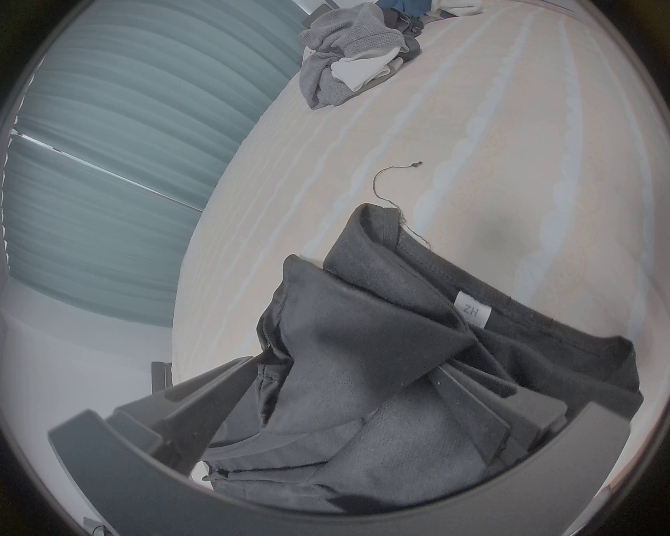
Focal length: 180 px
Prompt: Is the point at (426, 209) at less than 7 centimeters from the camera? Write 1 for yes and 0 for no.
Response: 0

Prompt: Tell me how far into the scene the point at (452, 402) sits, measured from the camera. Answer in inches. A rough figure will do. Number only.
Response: 2

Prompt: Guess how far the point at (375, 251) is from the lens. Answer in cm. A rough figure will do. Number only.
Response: 11

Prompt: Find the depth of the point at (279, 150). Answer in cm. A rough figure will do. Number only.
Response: 33

